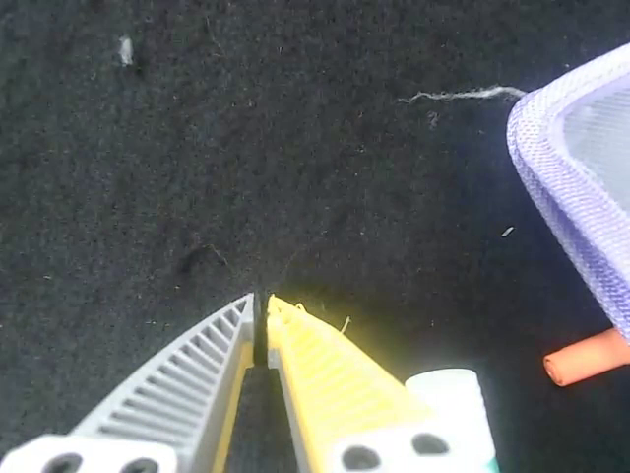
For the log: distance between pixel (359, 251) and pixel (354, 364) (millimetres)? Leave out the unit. 46
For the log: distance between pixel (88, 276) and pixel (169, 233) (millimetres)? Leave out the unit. 27
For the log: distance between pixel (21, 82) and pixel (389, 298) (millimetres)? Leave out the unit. 131
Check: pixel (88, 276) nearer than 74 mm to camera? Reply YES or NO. NO
